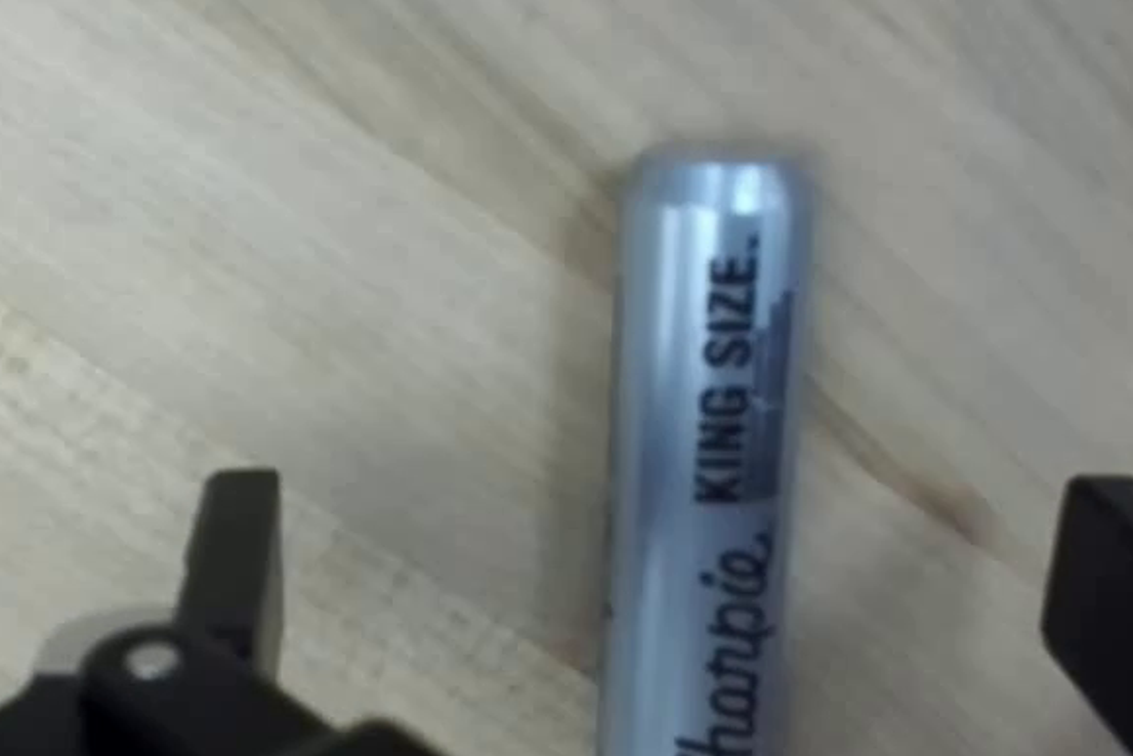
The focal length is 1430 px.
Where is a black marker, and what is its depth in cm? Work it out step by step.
Position in the image: (706, 512)
Opposite edges: (612, 491), (791, 499)
Size in the image = √((791 − 612)² + (499 − 491)²) = 179 px
Real size ≈ 2.0 cm
Distance = focal length × real size / size in the image = 1430 × 2.0 / 179 = 16.0 cm
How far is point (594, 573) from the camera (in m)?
0.181
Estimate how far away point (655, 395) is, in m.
0.156
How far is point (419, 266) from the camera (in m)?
0.170
